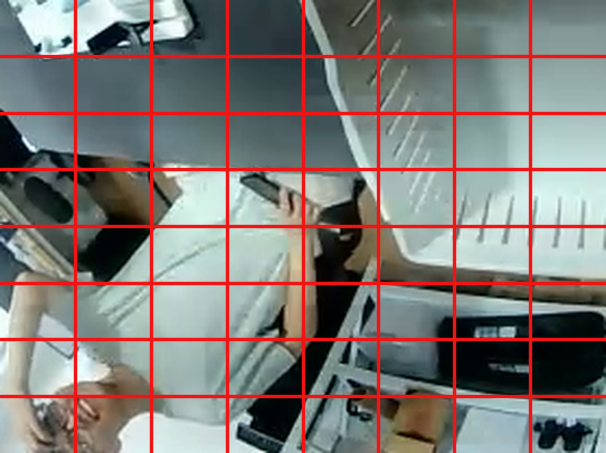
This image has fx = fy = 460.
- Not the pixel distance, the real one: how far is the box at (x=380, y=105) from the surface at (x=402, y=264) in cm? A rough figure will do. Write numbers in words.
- One hundred eighty-four centimetres
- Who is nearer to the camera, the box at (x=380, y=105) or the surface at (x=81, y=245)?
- The box at (x=380, y=105)
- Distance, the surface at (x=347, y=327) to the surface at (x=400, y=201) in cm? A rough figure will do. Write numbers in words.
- One hundred seventy-five centimetres
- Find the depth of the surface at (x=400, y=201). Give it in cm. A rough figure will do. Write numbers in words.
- Thirty-two centimetres
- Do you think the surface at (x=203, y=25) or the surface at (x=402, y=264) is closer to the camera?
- The surface at (x=203, y=25)
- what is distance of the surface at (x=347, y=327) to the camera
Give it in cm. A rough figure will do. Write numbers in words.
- Two hundred centimetres
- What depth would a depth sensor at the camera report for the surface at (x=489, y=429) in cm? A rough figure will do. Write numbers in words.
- One hundred forty-six centimetres
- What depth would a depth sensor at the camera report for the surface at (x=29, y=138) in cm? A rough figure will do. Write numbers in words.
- Eighty-one centimetres
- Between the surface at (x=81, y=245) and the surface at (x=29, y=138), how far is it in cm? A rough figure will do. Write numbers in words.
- Two hundred nineteen centimetres
